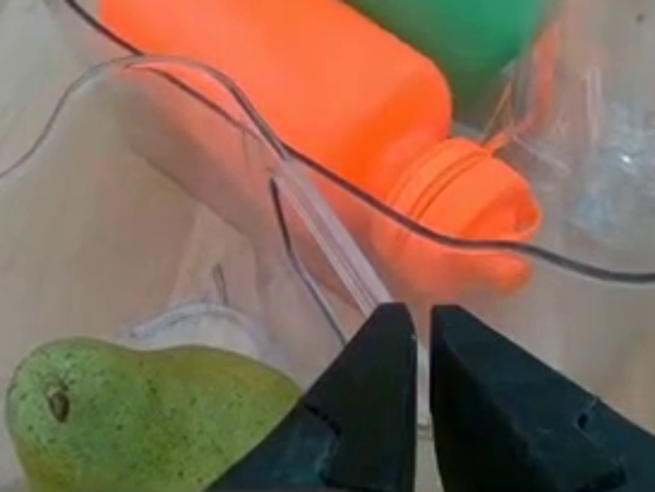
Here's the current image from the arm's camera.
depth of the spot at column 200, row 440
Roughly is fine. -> Approximately 0.18 m.
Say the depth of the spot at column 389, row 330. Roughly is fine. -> About 0.10 m from the camera.
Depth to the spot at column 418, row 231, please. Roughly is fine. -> Looks like 0.23 m.
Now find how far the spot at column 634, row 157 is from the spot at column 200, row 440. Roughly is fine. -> It comes to 0.21 m.
